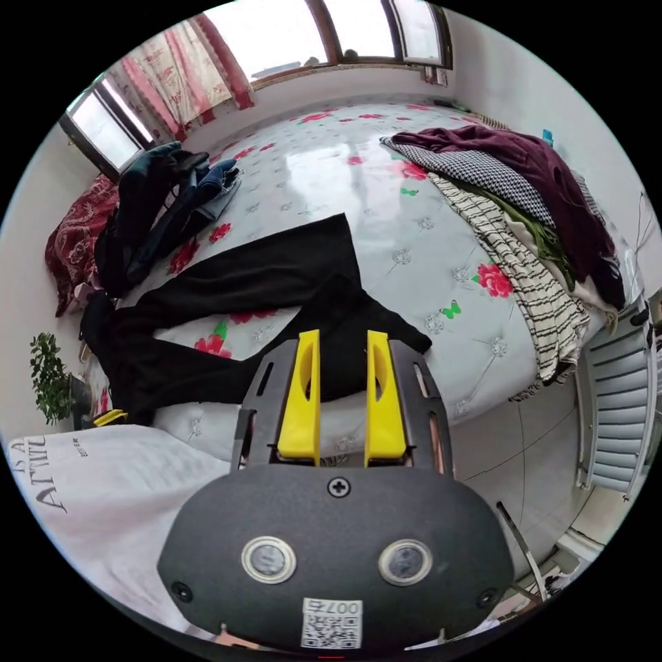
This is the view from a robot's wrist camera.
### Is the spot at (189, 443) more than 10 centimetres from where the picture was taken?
yes

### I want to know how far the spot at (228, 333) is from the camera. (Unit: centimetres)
approximately 38.2 centimetres

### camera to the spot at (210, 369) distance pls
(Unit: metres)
approximately 0.351 metres

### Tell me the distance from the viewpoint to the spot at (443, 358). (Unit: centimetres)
approximately 28.3 centimetres

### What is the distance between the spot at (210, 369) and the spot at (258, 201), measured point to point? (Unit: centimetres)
approximately 54.1 centimetres

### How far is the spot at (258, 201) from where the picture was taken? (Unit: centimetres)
approximately 51.7 centimetres

